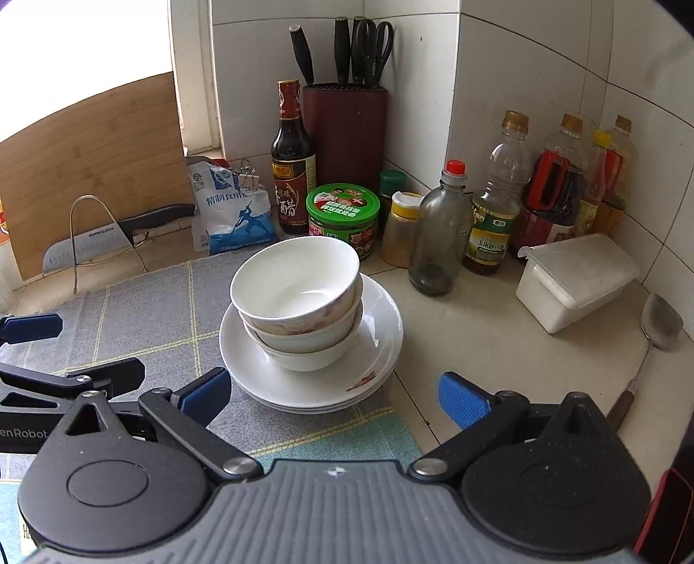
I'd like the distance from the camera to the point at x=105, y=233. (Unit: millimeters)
Somewhere near 412 millimeters.

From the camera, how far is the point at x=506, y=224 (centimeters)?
Roughly 39.0 centimeters.

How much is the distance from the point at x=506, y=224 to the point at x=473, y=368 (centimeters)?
Looks like 20.2 centimeters.

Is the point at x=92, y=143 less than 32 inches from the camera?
yes

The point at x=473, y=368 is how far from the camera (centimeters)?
Somewhere near 33.7 centimeters.

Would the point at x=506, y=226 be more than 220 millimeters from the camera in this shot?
yes

